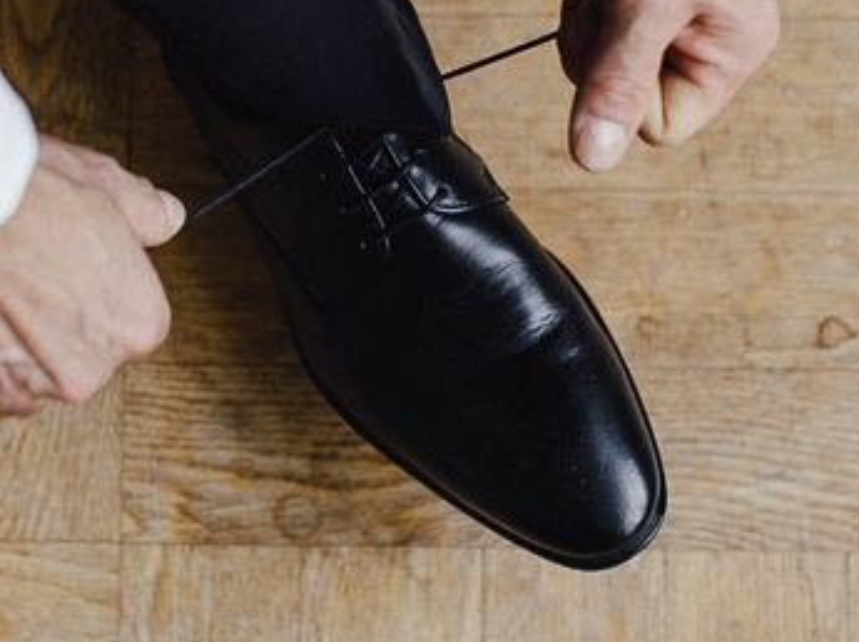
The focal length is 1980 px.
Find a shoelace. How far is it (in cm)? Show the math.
Location: (369, 155)
Endpoints: (180, 230), (553, 41)
Size in pixels = sqrt((553 - 180)^2 + (230 - 41)^2) = 418 px
Actual size ≈ 17.6 cm
Depth = focal length * actual size / size in pixels = 1980 * 17.6 / 418 = 83.4 cm
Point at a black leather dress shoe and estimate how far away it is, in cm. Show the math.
Location: (449, 334)
Endpoints: (175, 75), (643, 543)
Size in pixels = sqrt((643 - 175)^2 + (543 - 75)^2) = 662 px
Actual size ≈ 28.2 cm
Depth = focal length * actual size / size in pixels = 1980 * 28.2 / 662 = 84.3 cm
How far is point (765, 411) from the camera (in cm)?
89.7
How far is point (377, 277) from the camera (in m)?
0.845
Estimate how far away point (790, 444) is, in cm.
89.3
